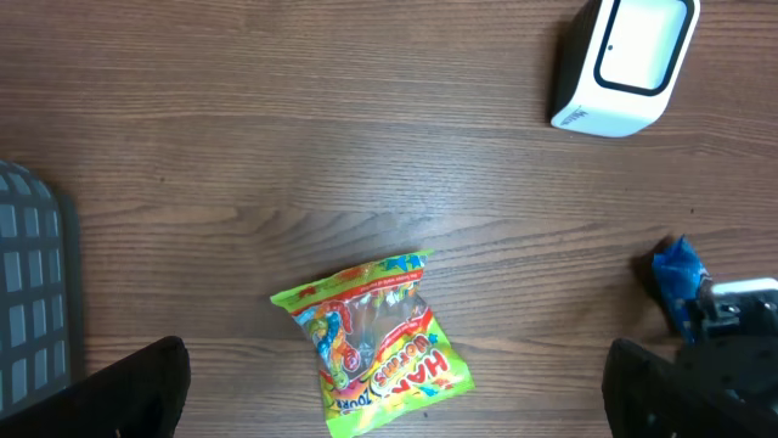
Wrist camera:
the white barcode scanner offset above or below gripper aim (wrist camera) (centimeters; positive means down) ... -6.5
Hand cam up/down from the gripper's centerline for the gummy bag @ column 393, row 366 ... down
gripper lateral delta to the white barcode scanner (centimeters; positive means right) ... 20.5
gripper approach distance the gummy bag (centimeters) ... 18.4
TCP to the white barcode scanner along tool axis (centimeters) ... 30.4
